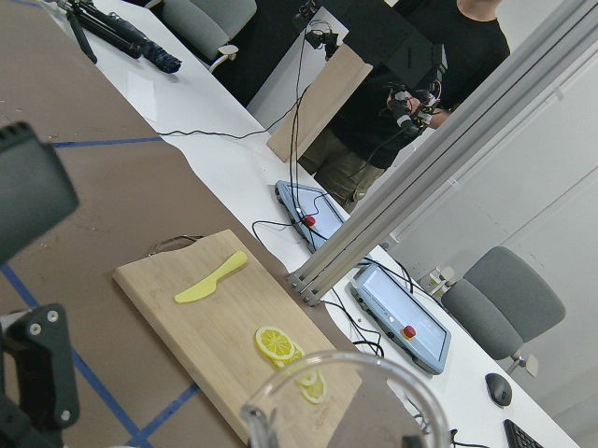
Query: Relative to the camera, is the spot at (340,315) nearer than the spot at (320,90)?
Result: yes
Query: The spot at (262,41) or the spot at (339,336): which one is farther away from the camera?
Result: the spot at (262,41)
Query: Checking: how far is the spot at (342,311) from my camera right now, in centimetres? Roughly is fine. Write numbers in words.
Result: one hundred centimetres
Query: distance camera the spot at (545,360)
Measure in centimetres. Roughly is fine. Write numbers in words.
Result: two hundred forty-eight centimetres
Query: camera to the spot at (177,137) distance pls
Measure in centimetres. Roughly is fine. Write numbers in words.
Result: one hundred eight centimetres
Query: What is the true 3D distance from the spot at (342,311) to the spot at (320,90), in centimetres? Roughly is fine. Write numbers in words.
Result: sixty-eight centimetres
